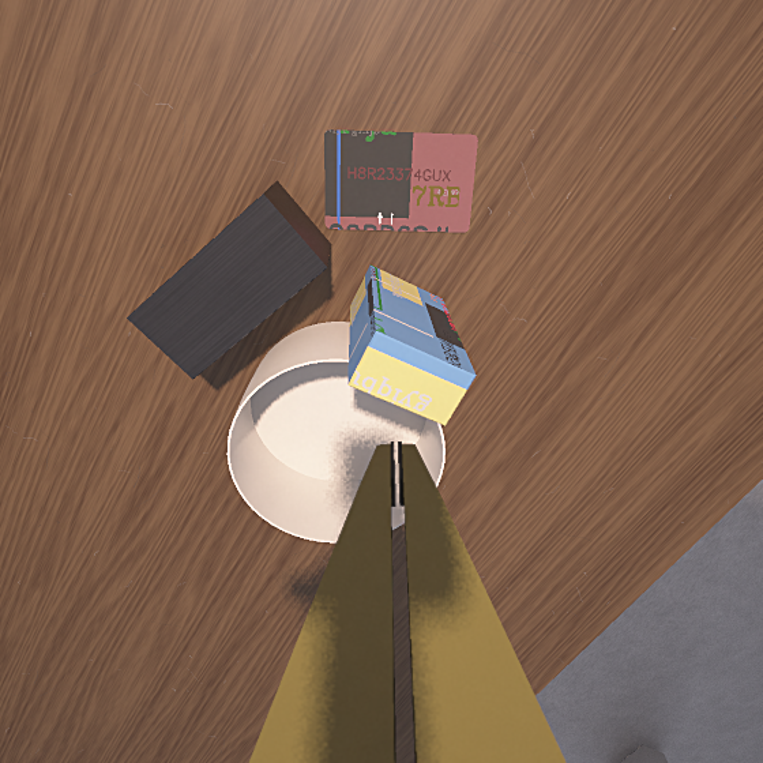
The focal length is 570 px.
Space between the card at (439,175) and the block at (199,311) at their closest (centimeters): 0.5
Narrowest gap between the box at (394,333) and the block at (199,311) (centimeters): 2.6
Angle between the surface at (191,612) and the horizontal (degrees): 0
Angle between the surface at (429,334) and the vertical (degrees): 0
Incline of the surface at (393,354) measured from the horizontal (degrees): 0
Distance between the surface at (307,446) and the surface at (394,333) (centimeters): 16.8
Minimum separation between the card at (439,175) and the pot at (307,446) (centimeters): 5.8
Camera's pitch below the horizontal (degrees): 64
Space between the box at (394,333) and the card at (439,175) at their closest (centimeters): 2.1
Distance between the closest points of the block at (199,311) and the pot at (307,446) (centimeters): 2.3
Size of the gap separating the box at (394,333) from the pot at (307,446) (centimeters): 0.5
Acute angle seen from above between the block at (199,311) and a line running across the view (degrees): 39
